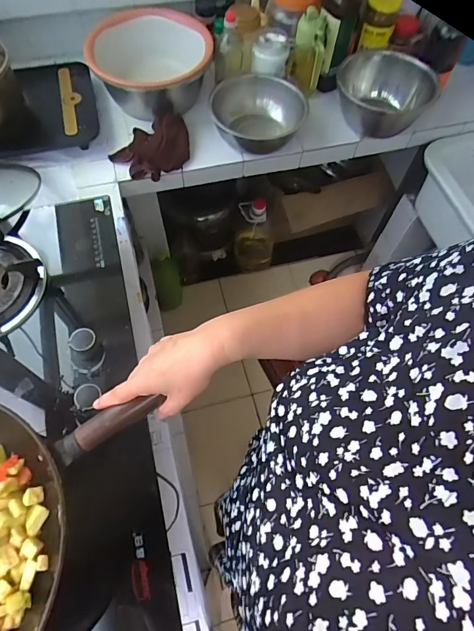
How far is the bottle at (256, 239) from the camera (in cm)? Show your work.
Opposite edges: (255, 198), (255, 271)
True size ≈ 27.7 cm
Size in pixels = 271 - 198 = 73 px
Focal length ≈ 400 px
Distance = focal length × true size / size in pixels = 400 × 27.7 / 73 = 151.8 cm
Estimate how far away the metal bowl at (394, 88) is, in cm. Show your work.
Opposite edges: (337, 88), (439, 88)
True size ≈ 24.9 cm
Size in pixels = 439 - 337 = 102 px
Distance = focal length × true size / size in pixels = 400 × 24.9 / 102 = 97.6 cm
